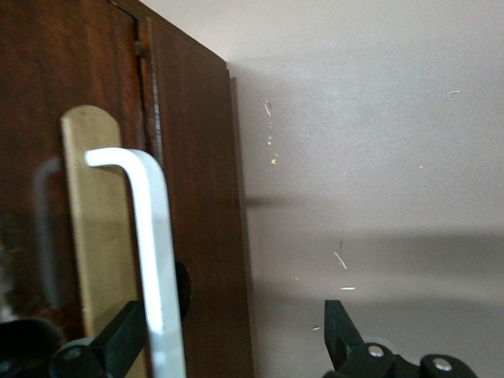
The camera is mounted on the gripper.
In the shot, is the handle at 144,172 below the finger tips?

no

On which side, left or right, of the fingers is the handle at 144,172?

left

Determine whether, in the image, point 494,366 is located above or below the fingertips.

below

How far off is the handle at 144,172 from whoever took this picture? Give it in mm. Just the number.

124

